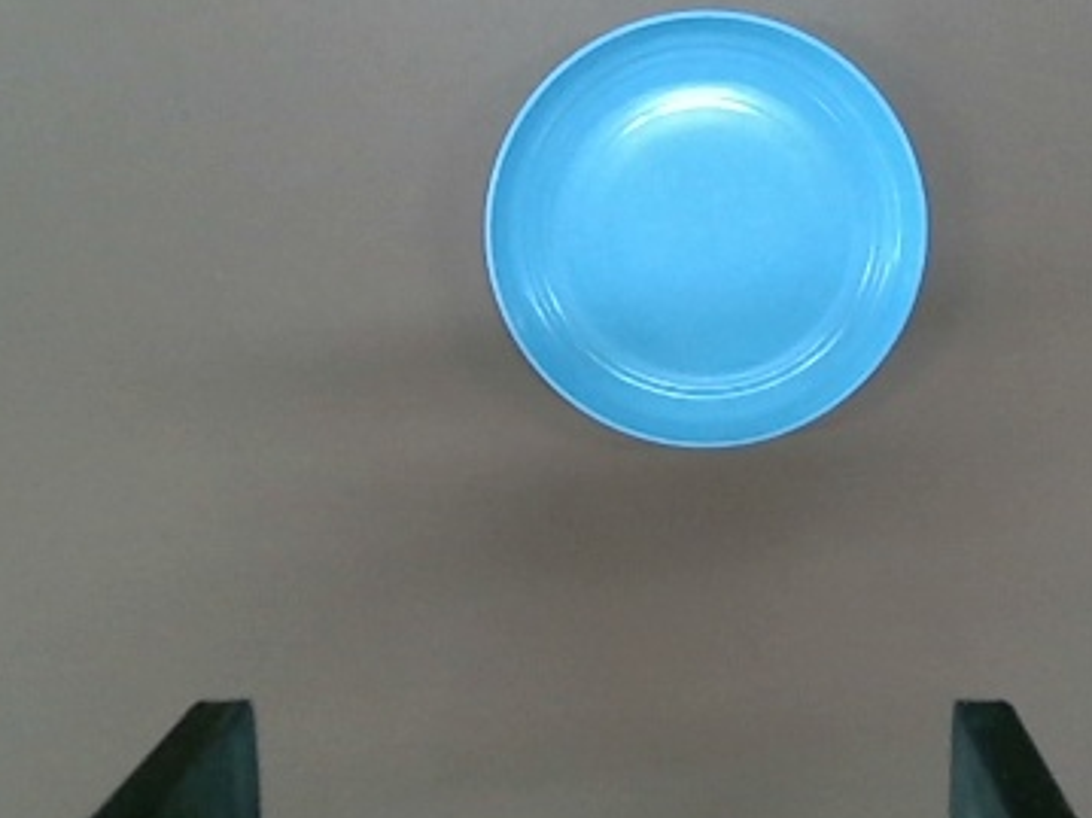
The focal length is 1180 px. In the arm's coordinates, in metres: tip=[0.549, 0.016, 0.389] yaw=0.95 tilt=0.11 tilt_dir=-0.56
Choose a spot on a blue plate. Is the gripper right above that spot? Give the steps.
Blue plate: at (710, 220)
Where the gripper would land: (653, 245)
Offset right in the image ≈ 0.026 m
Offset up in the image ≈ 0.011 m
Image right, in the arm's axes = (cos(yaw), sin(yaw)) = (cos(0.95), sin(0.95)) = (0.582, 0.813)
Image up, in the arm's axes = (-sin(yaw), cos(yaw)) = (-0.813, 0.582)
Move = offset right × image right + offset up × image up = 0.026 × (0.582, 0.813) + 0.011 × (-0.813, 0.582) = (0.006, 0.028) m
Goal = tip + move = (0.549, 0.016) + (0.006, 0.028) = (0.555, 0.044) m
Length of the move = √(0.006² + 0.028²) = 0.029 m
Lined up (within 0.02 m)? 0.029 ≥ 0.02, so no
